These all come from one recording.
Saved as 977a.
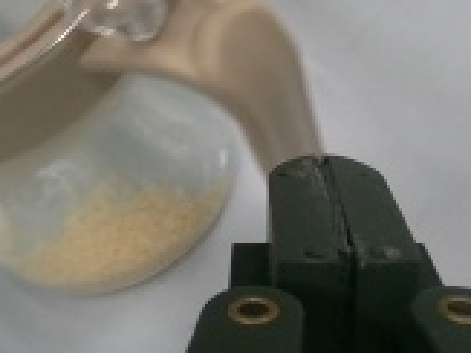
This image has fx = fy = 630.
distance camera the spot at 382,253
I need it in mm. 77 mm
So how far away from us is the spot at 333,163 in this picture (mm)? 103 mm
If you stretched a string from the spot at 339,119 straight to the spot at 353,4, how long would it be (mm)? 45 mm
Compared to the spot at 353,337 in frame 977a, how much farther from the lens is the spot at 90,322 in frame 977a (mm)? 99 mm
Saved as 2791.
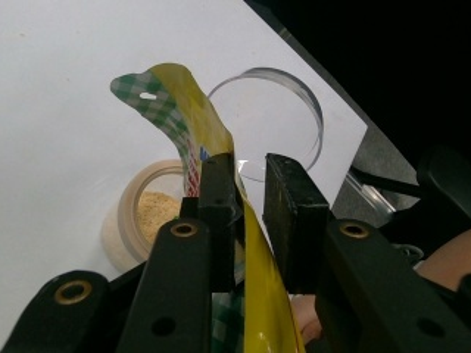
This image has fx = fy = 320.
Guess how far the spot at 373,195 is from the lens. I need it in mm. 1442 mm
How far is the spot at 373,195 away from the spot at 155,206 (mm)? 1347 mm
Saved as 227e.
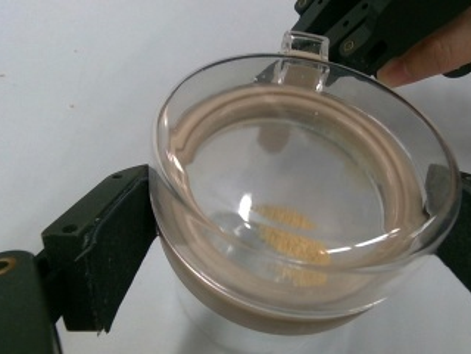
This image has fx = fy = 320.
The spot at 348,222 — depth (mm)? 91 mm
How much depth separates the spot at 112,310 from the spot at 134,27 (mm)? 199 mm
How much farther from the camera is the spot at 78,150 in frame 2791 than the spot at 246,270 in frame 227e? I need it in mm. 209 mm
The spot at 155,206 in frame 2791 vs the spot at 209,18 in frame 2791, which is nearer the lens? the spot at 155,206 in frame 2791
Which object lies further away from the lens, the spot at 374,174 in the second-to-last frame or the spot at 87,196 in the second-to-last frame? the spot at 374,174 in the second-to-last frame
